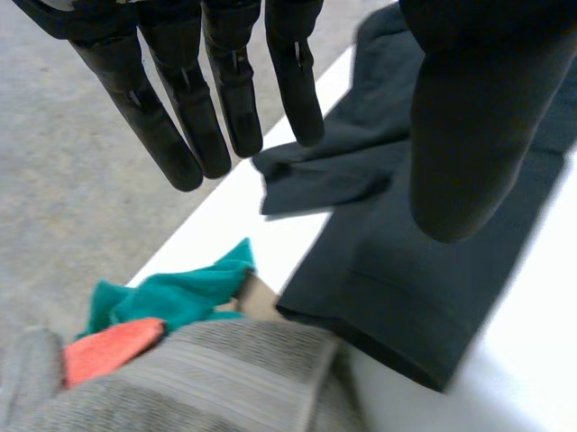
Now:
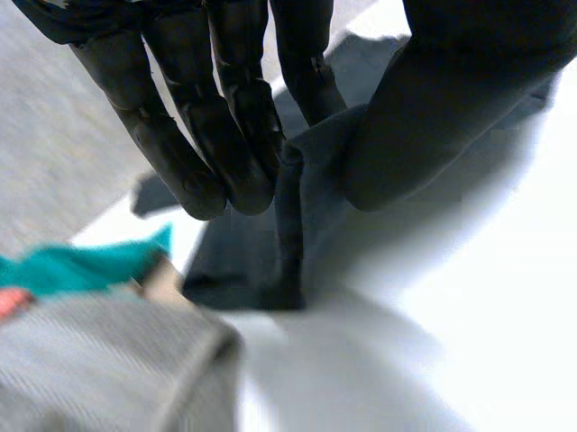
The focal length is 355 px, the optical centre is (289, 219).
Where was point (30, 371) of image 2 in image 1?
[189, 387]
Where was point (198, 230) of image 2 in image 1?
[276, 244]
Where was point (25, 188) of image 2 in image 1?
[105, 217]
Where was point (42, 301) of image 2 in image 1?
[175, 326]
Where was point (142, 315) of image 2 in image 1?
[267, 333]
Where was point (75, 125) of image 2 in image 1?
[140, 154]
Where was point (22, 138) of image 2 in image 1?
[98, 172]
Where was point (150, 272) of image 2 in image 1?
[242, 288]
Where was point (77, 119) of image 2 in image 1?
[141, 148]
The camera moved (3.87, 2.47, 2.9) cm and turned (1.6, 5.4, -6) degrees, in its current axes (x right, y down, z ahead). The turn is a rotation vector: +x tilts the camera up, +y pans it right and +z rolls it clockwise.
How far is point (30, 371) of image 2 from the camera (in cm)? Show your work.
Same point in image 1: (189, 387)
Lens distortion: small
With the camera's turn undone = (189, 387) rotated by (-1.6, -5.4, 6) degrees = (132, 392)
Disparity in x = 132 − 30 = 102 px
Pixels from centre = 132 − 289 = -157 px
Depth = (focal length × move right − pixels from centre × move ahead) ÷ disparity = (355 × 3.87 − (-157) × 2.9) ÷ 102 = (1373.85 − (-455.3)) ÷ 102 = 1829.15 ÷ 102 = 17.9 cm
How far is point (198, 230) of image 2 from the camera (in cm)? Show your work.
Same point in image 1: (276, 244)
Lens distortion: small
With the camera's turn undone = (276, 244) rotated by (-1.6, -5.4, 6) degrees = (239, 251)
Disparity in x = 239 − 198 = 41 px
Pixels from centre = 239 − 289 = -50 px
Depth = (focal length × move right − pixels from centre × move ahead) ÷ disparity = (355 × 3.87 − (-50) × 2.9) ÷ 41 = (1373.85 − (-145)) ÷ 41 = 1518.85 ÷ 41 = 37.0 cm
